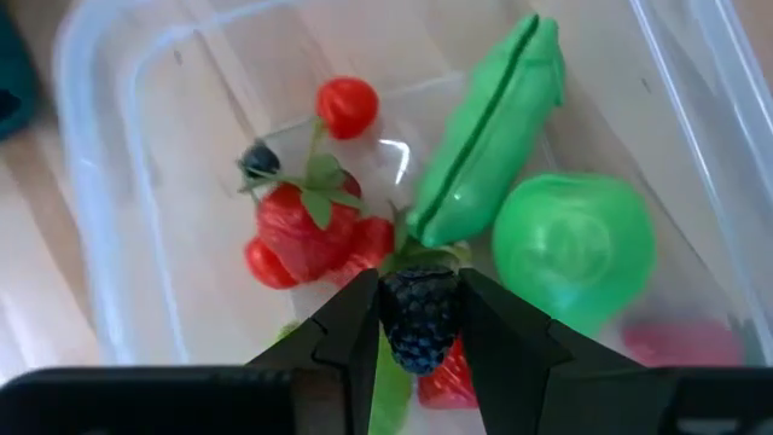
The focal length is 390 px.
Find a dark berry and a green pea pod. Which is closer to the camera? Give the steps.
Dark berry: at (419, 295), depth ≈ 9.3 cm
Green pea pod: at (495, 122), depth ≈ 13.3 cm
Compare the depths: 9.3 < 13.3
Closer to the camera: dark berry
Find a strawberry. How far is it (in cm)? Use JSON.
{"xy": [447, 392], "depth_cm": 13.3}
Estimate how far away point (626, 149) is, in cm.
15.9
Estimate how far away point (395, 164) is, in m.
0.165
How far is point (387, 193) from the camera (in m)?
0.164
